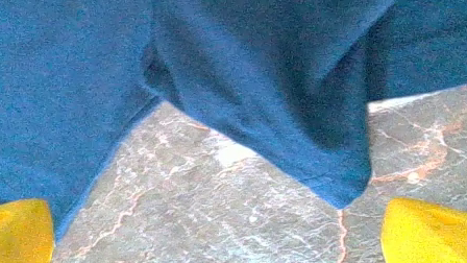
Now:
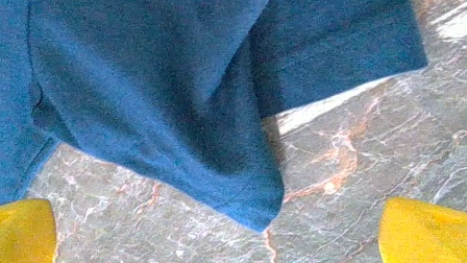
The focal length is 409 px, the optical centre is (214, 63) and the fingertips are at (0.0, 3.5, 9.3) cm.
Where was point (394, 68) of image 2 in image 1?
out of view
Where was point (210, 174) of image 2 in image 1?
[307, 149]
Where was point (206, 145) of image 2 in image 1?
[311, 122]
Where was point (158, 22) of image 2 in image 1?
[283, 4]
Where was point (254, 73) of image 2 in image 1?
[367, 62]
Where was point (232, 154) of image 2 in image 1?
[334, 133]
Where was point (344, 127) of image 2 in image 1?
[439, 123]
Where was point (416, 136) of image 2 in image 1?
out of view
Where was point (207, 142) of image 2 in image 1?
[312, 119]
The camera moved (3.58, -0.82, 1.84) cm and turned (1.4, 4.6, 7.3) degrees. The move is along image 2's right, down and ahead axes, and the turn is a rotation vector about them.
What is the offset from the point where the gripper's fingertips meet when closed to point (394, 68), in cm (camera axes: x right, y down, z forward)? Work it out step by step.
Match in image 1: out of view, so can't triangulate
Depth by eye ≈ 15.8 cm
Right of the camera = (x − centre x) × depth / focal length = (394 − 214) × 15.8 / 409 = 7.0 cm
Down from the camera = (y − centre y) × depth / focal length = (68 − 63) × 15.8 / 409 = 0.2 cm
Offset = (right, down, depth) − fingertips = (7.0, 0.2, 15.8) − (0.0, 3.5, 9.3) = (7.0, -3.3, 6.5) cm
If I closed now, would that point be between the fingertips? no
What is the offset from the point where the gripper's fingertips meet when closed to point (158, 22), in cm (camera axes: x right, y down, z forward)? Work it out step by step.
Match in image 1: (283, 4)
Lens distortion: small
Corrected for the turn = (283, 4) rotated by (-1.4, -4.6, -7.3) degrees = (242, 9)
Shift in x = 242 − 158 = 84 px
Pixels from centre = 242 − 214 = 28 px
Depth = (focal length × move right − pixels from centre × move ahead) / shift = (409 × 3.58 − 28 × 1.84) / 84 = (1464.22 − 51.52) / 84 = 1412.7 / 84 = 16.8 cm
Right of the camera = (x − centre x) × depth / focal length = (158 − 214) × 16.8 / 409 = -2.3 cm
Down from the camera = (y − centre y) × depth / focal length = (22 − 63) × 16.8 / 409 = -1.7 cm
Offset = (right, down, depth) − fingertips = (-2.3, -1.7, 16.8) − (0.0, 3.5, 9.3) = (-2.3, -5.2, 7.5) cm
If I closed now, would that point be between the fingertips? no
